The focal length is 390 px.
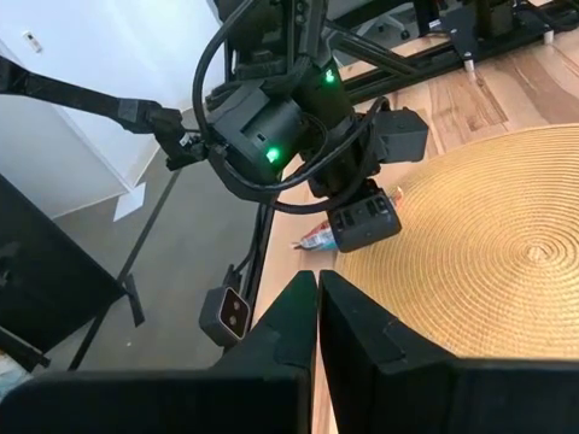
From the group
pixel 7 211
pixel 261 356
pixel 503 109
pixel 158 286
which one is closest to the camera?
pixel 261 356

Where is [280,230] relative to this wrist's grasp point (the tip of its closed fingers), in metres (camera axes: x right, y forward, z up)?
(-0.019, 0.418, 0.000)

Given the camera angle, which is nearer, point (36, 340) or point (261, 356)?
point (261, 356)

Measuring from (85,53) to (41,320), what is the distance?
196.2 cm

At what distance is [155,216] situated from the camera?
277.0 cm

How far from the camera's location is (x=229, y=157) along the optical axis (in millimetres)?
282

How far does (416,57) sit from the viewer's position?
0.674 m

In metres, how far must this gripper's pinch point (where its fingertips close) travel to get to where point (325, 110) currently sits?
0.232

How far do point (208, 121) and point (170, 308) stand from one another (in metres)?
1.852

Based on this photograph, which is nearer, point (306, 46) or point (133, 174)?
point (306, 46)

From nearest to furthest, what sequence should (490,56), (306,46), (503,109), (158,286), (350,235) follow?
(306,46), (350,235), (503,109), (490,56), (158,286)

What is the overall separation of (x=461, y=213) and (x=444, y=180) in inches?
2.44

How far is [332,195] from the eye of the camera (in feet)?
1.192

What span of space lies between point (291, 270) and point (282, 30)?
0.272 m

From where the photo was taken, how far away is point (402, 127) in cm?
36.1

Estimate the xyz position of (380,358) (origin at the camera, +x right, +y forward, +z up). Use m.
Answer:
(0.014, 0.060, -0.022)

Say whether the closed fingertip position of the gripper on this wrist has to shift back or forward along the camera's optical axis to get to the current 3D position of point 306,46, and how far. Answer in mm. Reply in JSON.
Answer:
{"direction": "forward", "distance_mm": 157}

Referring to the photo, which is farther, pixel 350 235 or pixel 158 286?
pixel 158 286

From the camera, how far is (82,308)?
2105mm

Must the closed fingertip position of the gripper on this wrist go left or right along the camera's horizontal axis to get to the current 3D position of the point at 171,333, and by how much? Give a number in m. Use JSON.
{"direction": "left", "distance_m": 0.560}

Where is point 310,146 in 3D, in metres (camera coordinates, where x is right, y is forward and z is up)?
(0.017, 0.326, 0.058)

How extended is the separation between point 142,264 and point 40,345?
2.233 ft

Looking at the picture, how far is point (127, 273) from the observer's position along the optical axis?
93.64 inches

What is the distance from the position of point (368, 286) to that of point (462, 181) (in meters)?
0.169

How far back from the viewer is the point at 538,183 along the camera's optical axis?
1.307 ft

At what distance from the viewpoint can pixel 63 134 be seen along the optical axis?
2.794 metres

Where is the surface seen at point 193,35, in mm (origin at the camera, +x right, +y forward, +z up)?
(-838, 3382, 1583)
